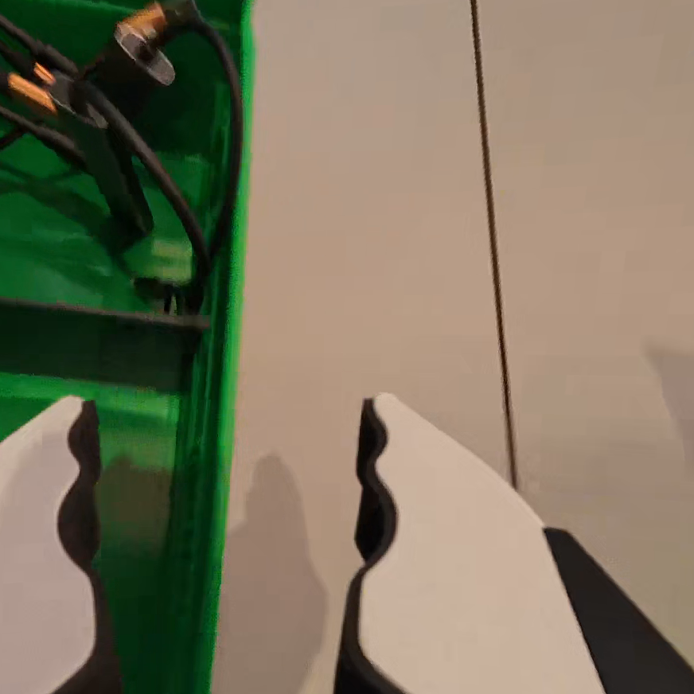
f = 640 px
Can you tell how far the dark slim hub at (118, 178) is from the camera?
about 263 millimeters
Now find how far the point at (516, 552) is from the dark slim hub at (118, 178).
about 231 millimeters
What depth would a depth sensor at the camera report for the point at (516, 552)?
about 90 millimeters
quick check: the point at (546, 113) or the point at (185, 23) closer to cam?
the point at (185, 23)
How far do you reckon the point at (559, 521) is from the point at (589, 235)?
about 181 millimeters
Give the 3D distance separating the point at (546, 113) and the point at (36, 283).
about 339 millimeters
